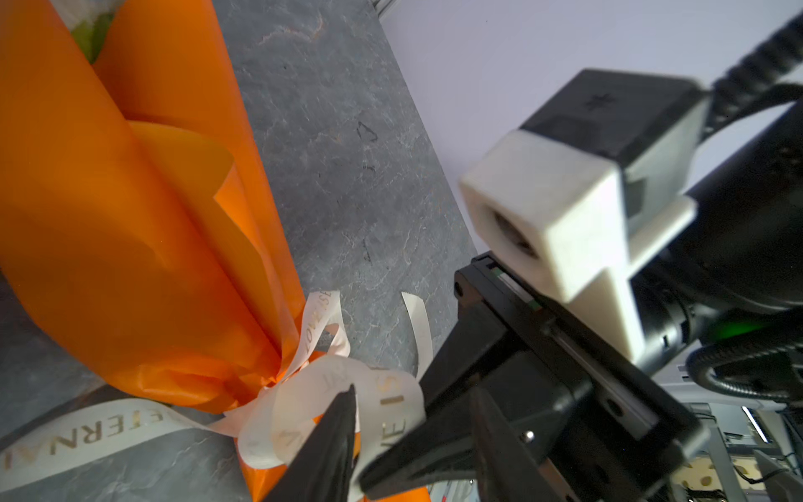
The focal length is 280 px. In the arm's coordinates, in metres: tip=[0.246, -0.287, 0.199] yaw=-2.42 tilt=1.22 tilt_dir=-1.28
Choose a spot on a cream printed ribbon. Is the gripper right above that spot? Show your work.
Cream printed ribbon: pixel (272, 426)
Going straight down, the gripper lands at: (290, 419)
Gap right in the picture ≈ -0.001 m
Gap up in the picture ≈ -0.003 m
Picture right, in the arm's axes = (cos(yaw), sin(yaw)) = (cos(-2.42), sin(-2.42)) = (-0.751, -0.661)
Picture up, in the arm's axes = (-sin(yaw), cos(yaw)) = (0.661, -0.751)
Move = gap right * picture right + gap up * picture up = -0.001 * (-0.751, -0.661) + (-0.003) * (0.661, -0.751) = (-0.001, 0.003) m
Target = tip + move = (0.246, -0.287) + (-0.001, 0.003) = (0.245, -0.284) m
Length of the move = sqrt((-0.001)^2 + 0.003^2) = 0.003 m
Lined up (within 0.02 m)? 0.003 < 0.02, so yes
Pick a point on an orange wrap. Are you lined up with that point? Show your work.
Orange wrap: pixel (146, 262)
Going straight down, the gripper lands at: (290, 419)
Gap right in the picture ≈ -0.072 m
Gap up in the picture ≈ 0.056 m
Picture right, in the arm's axes = (cos(yaw), sin(yaw)) = (cos(-2.42), sin(-2.42)) = (-0.751, -0.661)
Picture up, in the arm's axes = (-sin(yaw), cos(yaw)) = (0.661, -0.751)
Move = gap right * picture right + gap up * picture up = -0.072 * (-0.751, -0.661) + 0.056 * (0.661, -0.751) = (0.091, 0.006) m
Target = tip + move = (0.246, -0.287) + (0.091, 0.006) = (0.337, -0.281) m
Length of the move = sqrt(0.091^2 + 0.006^2) = 0.091 m
Lined up (within 0.02 m)? 0.091 >= 0.02, so no
